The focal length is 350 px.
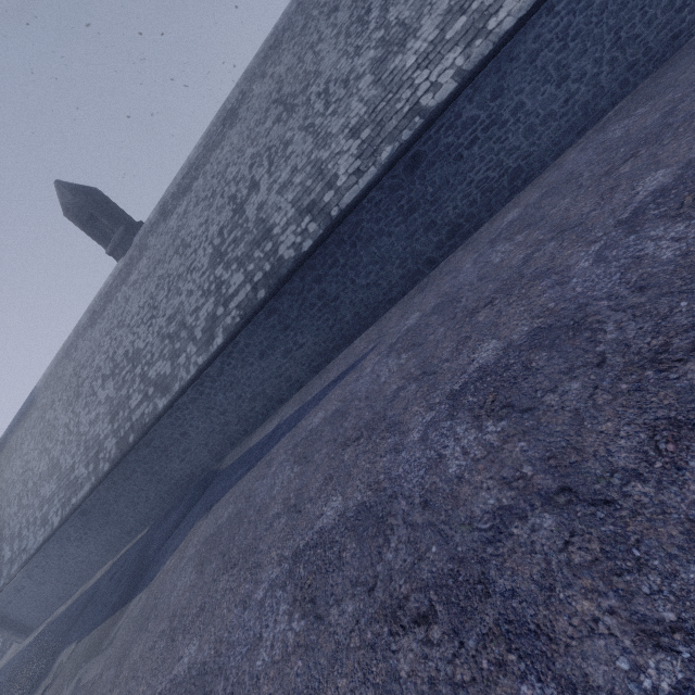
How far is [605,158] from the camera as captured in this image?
6535mm

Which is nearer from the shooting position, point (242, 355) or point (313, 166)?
point (313, 166)

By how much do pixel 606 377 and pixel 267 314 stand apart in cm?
889

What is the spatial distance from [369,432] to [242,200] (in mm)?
9610

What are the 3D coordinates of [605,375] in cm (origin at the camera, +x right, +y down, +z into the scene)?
(249, 27, 336)

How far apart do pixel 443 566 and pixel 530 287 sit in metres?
4.17

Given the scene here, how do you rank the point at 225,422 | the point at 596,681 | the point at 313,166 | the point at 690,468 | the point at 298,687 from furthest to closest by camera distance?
the point at 225,422, the point at 313,166, the point at 298,687, the point at 690,468, the point at 596,681

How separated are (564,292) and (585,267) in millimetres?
460

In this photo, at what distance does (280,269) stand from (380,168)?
3.78 m

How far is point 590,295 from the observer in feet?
14.0

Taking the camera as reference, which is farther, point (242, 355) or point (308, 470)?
point (242, 355)

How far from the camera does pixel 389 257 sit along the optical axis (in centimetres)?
967

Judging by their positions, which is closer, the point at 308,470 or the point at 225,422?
the point at 308,470

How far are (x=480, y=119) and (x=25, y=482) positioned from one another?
84.5ft

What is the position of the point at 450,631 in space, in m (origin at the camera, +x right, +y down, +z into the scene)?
(0.83, 2.30, 2.81)

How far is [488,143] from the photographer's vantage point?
838 cm

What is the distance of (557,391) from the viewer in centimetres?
365

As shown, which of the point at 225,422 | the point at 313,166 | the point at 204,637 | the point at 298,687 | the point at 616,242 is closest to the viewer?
the point at 298,687

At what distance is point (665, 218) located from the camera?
166 inches

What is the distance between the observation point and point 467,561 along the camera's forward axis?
3.11 metres

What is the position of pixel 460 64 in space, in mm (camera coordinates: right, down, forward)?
(2564, -6392, 7852)

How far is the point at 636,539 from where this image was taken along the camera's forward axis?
232 centimetres

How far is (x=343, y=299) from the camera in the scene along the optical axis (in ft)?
33.7
